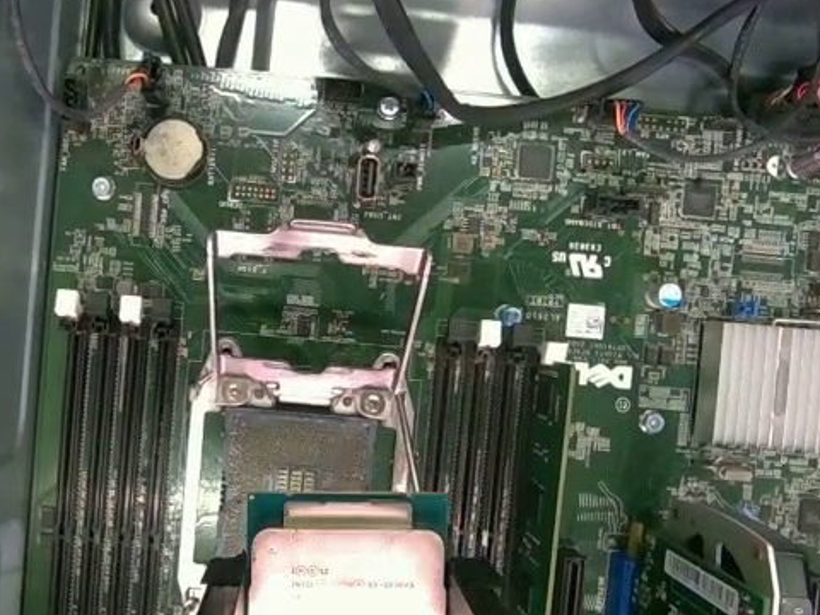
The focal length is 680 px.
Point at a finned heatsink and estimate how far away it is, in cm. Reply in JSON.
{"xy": [773, 380], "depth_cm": 22.7}
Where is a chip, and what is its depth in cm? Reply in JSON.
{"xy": [533, 158], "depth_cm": 23.3}
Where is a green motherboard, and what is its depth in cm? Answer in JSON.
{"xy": [574, 274], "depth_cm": 23.4}
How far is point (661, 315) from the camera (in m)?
0.231
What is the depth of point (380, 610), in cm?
14.5
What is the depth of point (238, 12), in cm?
24.6
